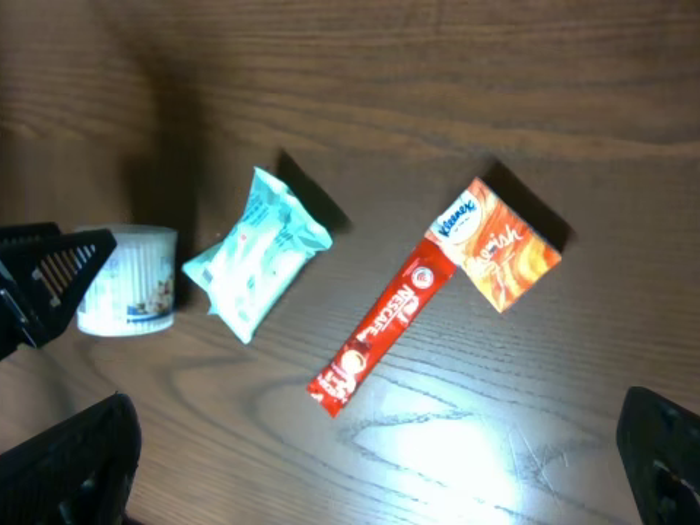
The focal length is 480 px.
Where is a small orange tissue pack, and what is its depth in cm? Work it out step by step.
Position in the image: (486, 239)
Edge pixels: (453, 205), (532, 285)
Apparent size = √((532 - 453)² + (285 - 205)²) = 112 px
Physical size ≈ 6.9 cm
Depth = focal length × physical size / apparent size = 480 × 6.9 / 112 = 29.6 cm
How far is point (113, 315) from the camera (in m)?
0.363
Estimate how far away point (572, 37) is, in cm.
29.9
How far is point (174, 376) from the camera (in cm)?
44.4
